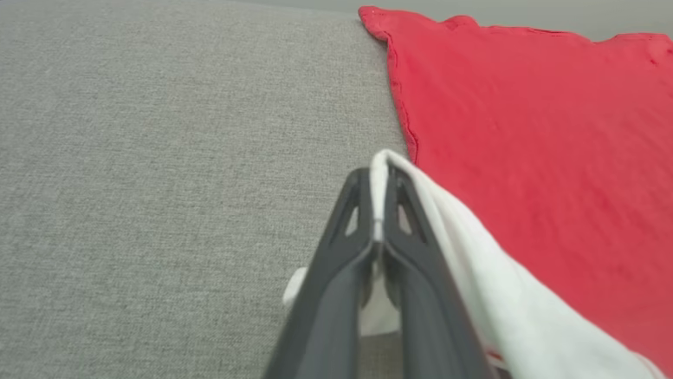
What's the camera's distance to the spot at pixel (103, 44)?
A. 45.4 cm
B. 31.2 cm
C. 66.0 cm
B. 31.2 cm
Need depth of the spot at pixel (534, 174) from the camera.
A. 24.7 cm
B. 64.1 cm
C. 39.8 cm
A. 24.7 cm
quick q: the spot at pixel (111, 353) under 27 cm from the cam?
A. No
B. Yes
B. Yes
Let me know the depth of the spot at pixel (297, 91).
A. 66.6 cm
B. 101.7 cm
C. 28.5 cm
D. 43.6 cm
C. 28.5 cm
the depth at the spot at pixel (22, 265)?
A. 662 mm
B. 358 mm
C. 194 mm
C. 194 mm
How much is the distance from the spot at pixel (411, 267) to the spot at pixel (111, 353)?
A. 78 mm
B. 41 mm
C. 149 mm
C. 149 mm
